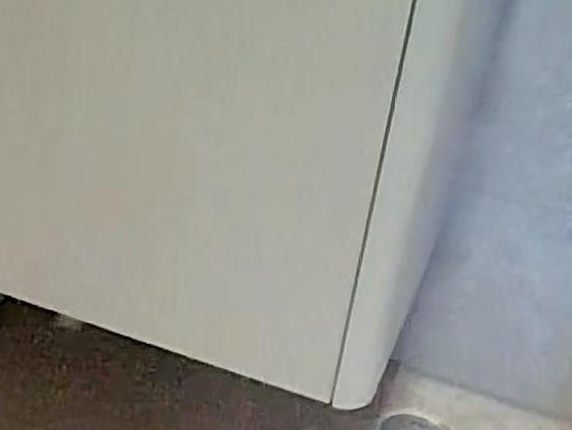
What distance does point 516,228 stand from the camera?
100.4 centimetres

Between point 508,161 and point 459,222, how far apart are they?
10.4cm

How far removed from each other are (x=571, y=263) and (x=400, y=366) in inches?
10.91

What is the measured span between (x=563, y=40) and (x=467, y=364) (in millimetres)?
479

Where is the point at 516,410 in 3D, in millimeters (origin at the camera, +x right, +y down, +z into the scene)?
(332, 282, 1074)

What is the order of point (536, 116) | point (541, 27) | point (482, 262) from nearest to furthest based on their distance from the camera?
point (541, 27), point (536, 116), point (482, 262)

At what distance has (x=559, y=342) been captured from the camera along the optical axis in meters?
1.060

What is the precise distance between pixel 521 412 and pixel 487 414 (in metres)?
0.054

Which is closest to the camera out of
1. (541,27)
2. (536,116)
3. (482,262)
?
(541,27)

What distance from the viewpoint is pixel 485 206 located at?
0.984 meters

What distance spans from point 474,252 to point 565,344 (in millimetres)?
198

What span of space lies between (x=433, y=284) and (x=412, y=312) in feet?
0.174

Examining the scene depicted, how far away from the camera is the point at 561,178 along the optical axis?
3.168ft

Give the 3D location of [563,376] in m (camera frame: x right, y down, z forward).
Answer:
(0.398, 0.232, 1.069)

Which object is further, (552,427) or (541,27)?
(552,427)

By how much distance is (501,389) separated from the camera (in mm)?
1085

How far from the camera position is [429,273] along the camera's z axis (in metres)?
1.031

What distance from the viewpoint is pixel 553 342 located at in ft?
3.486

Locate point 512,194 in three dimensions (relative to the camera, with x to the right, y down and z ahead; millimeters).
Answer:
(295, -27, 977)

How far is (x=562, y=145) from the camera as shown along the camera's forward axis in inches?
36.77

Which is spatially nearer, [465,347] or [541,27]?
[541,27]

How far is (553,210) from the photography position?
99.3 centimetres
